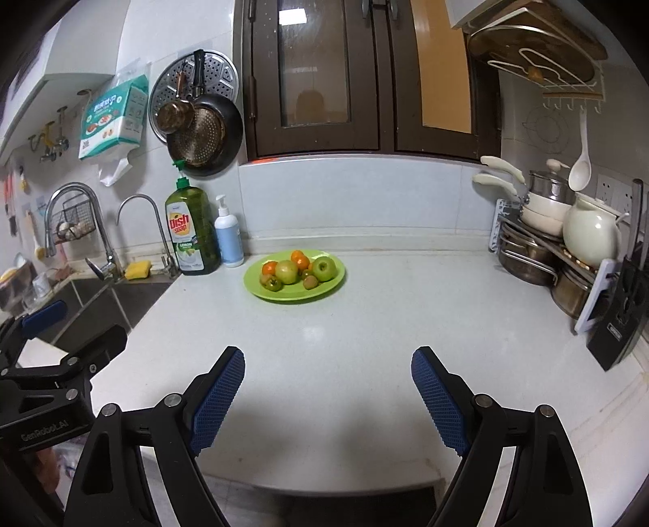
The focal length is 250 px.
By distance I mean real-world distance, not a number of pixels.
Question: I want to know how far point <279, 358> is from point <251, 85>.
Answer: about 66.6 centimetres

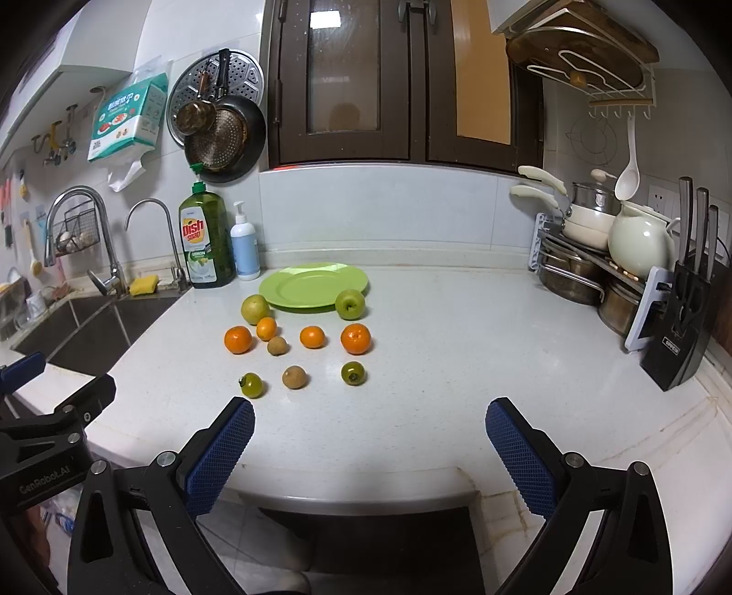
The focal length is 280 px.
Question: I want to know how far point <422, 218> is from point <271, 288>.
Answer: about 38.9 centimetres

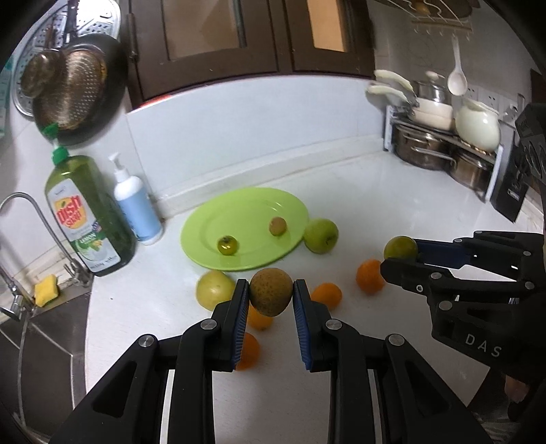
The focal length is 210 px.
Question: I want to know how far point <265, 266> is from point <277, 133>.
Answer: about 32.7 centimetres

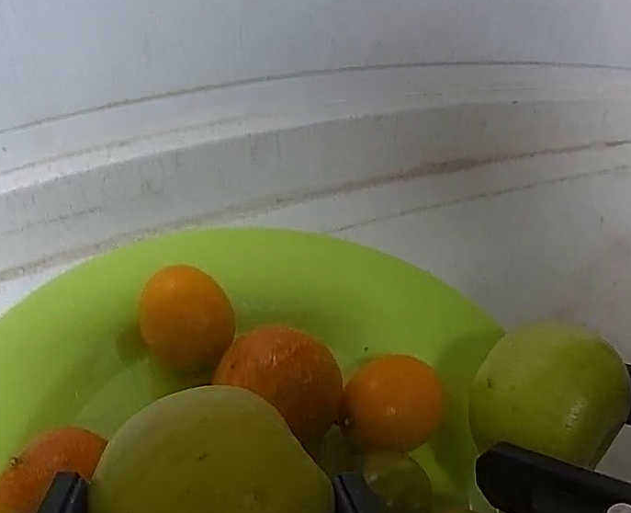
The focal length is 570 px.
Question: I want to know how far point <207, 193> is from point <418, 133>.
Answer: about 12.4 centimetres

